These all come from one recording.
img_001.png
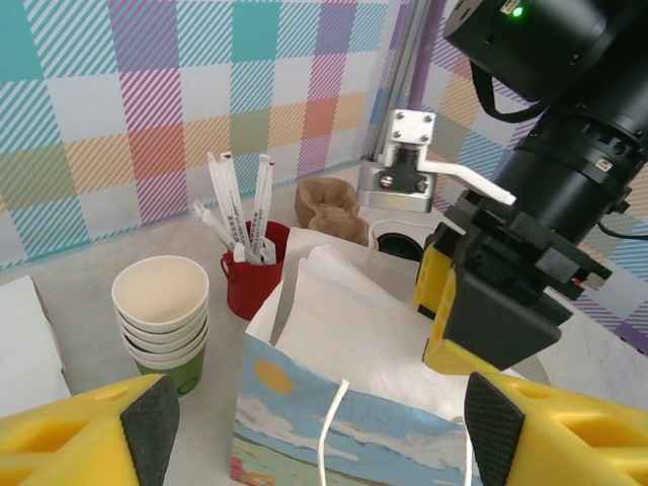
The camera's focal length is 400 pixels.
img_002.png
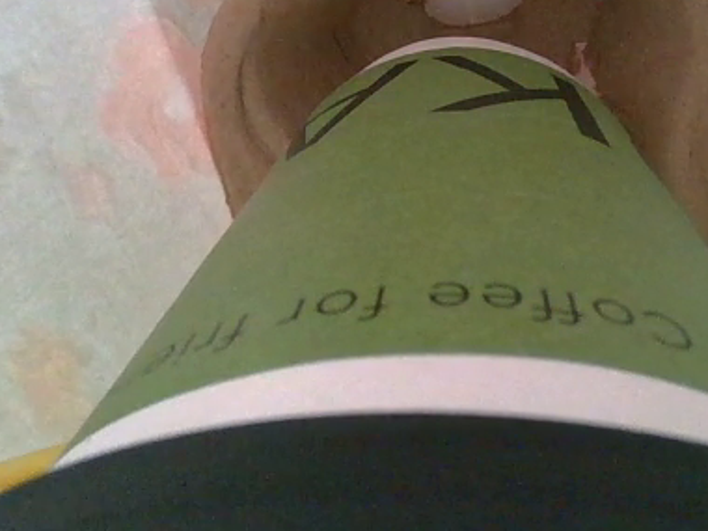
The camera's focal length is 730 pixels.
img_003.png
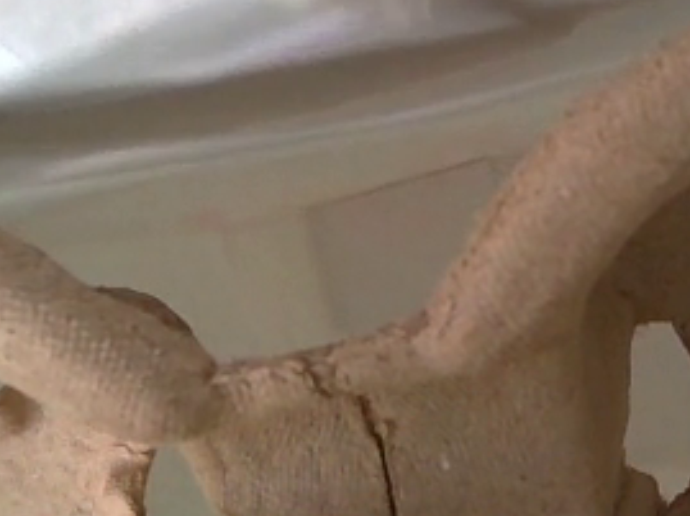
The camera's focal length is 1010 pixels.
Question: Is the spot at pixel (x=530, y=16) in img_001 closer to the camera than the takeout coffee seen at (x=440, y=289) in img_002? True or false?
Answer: false

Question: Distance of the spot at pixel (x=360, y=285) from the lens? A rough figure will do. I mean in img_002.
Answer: approximately 7 centimeters

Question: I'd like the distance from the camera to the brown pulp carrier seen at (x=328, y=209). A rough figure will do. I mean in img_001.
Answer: approximately 66 centimeters

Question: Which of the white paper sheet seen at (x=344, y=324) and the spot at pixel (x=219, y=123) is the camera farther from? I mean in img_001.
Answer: the spot at pixel (x=219, y=123)

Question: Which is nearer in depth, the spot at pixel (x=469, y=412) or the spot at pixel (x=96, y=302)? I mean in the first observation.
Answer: the spot at pixel (x=469, y=412)

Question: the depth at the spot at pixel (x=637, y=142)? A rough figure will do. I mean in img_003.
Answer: approximately 7 centimeters

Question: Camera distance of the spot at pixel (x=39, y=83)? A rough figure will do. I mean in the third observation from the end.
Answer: approximately 49 centimeters

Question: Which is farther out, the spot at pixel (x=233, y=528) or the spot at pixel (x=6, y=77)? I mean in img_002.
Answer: the spot at pixel (x=6, y=77)

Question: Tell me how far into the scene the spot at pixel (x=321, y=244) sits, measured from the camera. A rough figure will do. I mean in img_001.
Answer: approximately 32 centimeters

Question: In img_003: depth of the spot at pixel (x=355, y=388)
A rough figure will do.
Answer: approximately 7 centimeters

